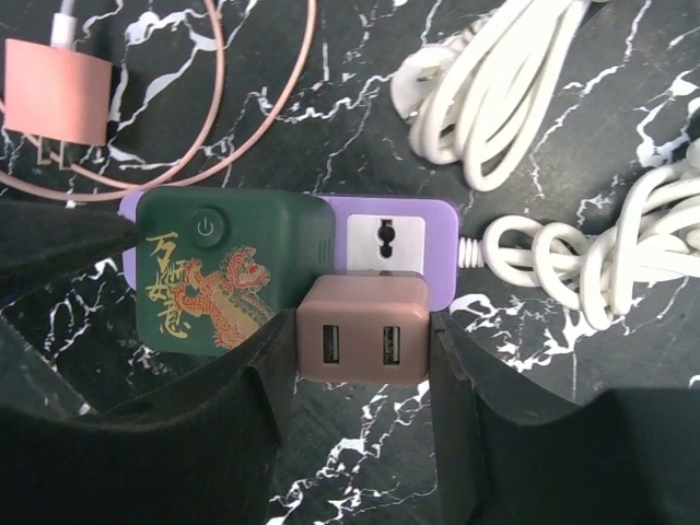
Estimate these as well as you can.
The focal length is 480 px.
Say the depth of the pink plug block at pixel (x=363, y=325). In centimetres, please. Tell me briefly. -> 13.9 cm from the camera.
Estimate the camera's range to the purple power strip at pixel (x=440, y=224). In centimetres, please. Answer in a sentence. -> The camera is 19.2 cm from the purple power strip at pixel (x=440, y=224).
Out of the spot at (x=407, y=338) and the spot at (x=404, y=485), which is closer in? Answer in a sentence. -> It looks like the spot at (x=407, y=338) is nearer.
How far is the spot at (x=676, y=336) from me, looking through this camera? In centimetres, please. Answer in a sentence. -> I'd say 21.1 cm.
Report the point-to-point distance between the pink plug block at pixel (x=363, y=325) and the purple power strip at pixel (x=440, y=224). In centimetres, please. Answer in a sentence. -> My estimate is 7.1 cm.
